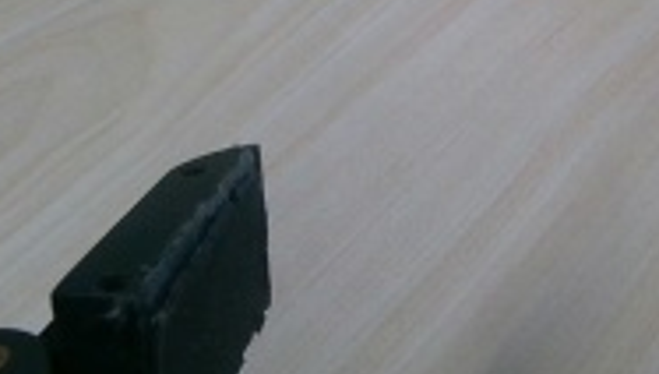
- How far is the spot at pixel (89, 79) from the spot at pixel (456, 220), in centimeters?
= 10.2
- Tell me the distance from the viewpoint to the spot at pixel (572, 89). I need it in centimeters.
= 20.0
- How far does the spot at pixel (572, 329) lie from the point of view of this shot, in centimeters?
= 16.8
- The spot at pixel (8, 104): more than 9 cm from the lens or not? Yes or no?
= Yes
